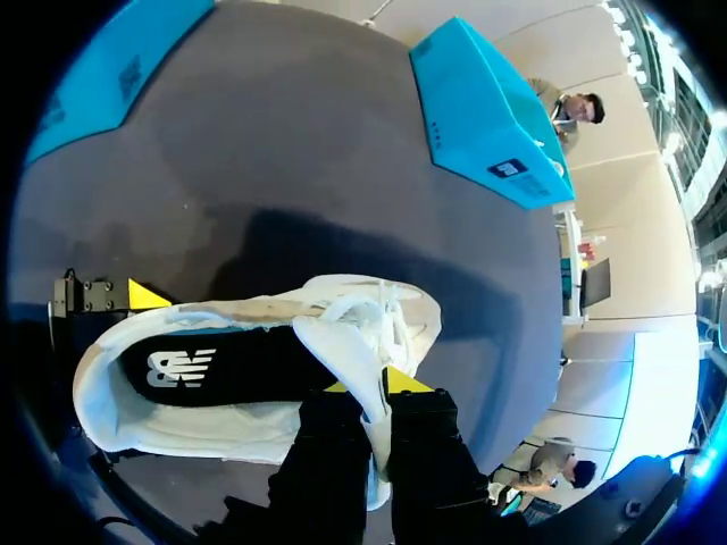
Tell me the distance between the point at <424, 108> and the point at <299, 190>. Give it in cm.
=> 26.3
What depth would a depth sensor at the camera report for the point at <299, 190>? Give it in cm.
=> 20.5
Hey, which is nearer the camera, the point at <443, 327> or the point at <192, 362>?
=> point at <192, 362>
